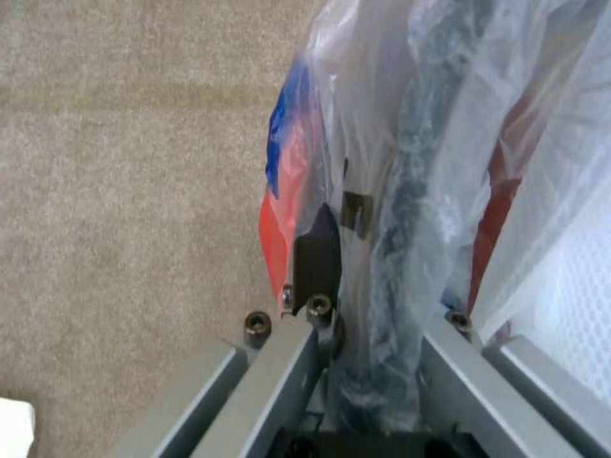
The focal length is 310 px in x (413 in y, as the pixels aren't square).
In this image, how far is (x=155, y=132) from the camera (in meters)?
0.485

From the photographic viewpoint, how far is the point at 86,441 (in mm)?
372

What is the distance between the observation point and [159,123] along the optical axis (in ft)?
1.611

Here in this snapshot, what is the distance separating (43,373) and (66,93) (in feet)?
1.025

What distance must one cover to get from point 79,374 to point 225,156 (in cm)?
29.5

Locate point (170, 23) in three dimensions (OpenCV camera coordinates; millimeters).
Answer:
(-237, -272, 546)

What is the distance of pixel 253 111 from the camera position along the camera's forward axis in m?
0.523

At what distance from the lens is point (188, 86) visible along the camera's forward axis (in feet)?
1.695

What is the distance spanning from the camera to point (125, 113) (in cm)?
48.7

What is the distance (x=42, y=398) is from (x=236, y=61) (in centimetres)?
46.1

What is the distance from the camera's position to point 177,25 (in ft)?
1.795

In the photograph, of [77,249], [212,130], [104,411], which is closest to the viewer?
[104,411]

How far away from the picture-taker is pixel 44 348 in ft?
1.289

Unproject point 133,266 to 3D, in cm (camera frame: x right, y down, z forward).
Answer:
(-23.8, 4.0, 43.1)

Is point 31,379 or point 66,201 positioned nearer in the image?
point 31,379

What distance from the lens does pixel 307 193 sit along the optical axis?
0.441 feet

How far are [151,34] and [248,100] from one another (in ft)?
0.633

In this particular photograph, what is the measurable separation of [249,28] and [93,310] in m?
0.433

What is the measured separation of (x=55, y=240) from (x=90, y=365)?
0.466ft

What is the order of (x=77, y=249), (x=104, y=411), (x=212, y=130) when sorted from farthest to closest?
(x=212, y=130) > (x=77, y=249) > (x=104, y=411)

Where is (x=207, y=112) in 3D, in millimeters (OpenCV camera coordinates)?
(-159, -143, 509)

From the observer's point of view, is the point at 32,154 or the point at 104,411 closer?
the point at 104,411

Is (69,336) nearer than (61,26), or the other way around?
(69,336)
